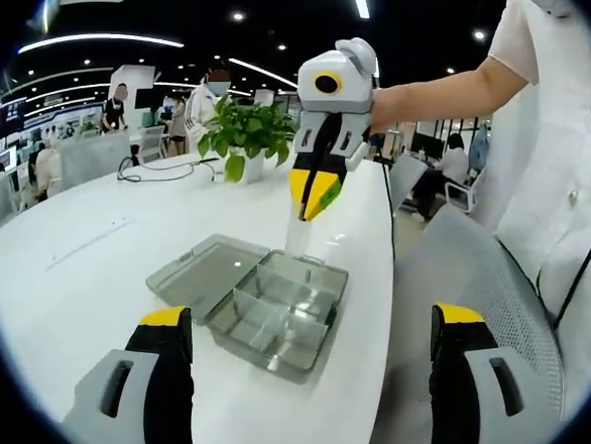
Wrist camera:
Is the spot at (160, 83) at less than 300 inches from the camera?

Yes

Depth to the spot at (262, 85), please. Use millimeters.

About 5083 millimeters

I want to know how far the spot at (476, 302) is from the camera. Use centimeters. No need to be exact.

About 16 centimeters

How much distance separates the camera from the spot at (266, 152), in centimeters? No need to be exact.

About 77 centimeters

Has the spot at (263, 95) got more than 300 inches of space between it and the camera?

No

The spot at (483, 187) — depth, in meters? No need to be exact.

About 1.76 meters

